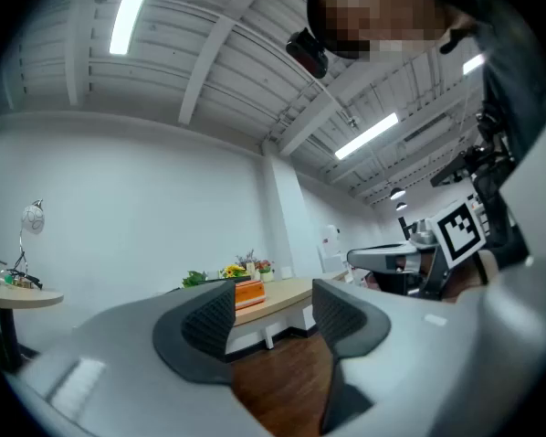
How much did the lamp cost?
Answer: I can't tell the lamp's price from the photo.
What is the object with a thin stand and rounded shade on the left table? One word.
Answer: Lamp
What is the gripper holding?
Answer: Nothing
Where along the depth axis is the orange tissue box seen at (x=249, y=292), counting from the camera? Roughly is fine.
Answer: 41 cm
